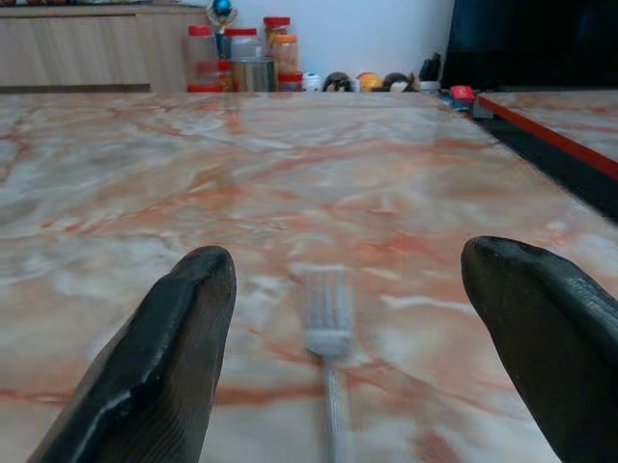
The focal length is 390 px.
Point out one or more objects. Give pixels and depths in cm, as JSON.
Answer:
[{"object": "fork", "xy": [330, 367], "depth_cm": 18.7}]

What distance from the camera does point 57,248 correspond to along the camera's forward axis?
28.6cm

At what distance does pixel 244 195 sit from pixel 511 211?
235 mm

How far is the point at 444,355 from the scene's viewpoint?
19.3 centimetres

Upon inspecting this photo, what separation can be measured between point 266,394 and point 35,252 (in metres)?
0.21

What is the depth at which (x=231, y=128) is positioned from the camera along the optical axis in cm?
57.9

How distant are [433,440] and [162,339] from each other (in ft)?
0.45

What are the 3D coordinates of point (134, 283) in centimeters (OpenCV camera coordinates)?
(-11.0, 3.4, 24.9)

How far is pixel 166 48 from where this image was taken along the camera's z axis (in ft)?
3.45

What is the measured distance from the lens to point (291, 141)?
0.52 metres

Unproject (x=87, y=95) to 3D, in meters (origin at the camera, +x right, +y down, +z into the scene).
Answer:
(-0.440, -0.264, 0.779)

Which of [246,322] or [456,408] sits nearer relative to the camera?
[456,408]

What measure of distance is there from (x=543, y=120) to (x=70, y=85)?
3.459ft

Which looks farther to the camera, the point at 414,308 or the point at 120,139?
the point at 120,139

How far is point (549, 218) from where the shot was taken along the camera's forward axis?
0.32 metres

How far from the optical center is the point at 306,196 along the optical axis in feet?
1.20

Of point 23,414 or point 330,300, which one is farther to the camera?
point 330,300

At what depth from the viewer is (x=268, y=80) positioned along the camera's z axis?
1.24 metres
